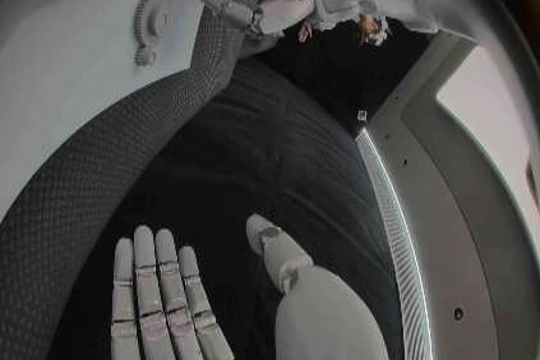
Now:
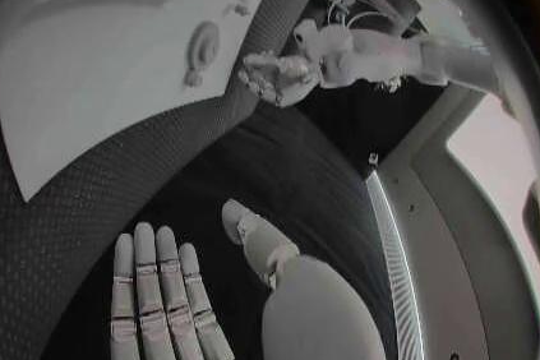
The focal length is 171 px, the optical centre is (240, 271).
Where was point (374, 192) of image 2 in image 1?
[365, 149]
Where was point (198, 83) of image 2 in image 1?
[152, 60]
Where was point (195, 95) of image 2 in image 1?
[154, 74]
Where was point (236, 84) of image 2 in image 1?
[204, 54]
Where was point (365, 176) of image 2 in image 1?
[355, 135]
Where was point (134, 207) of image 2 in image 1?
[103, 216]
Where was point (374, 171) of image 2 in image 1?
[364, 128]
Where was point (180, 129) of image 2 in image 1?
[142, 116]
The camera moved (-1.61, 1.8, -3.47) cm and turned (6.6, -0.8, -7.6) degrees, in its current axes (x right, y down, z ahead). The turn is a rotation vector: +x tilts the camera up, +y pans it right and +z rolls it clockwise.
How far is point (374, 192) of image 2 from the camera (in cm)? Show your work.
In image 1: (365, 149)
Lens distortion: too large to triangulate
Depth by eye ≈ 208.2 cm
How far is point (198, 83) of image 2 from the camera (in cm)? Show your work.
In image 1: (152, 60)
Lens distortion: too large to triangulate
Depth by eye ≈ 18.5 cm
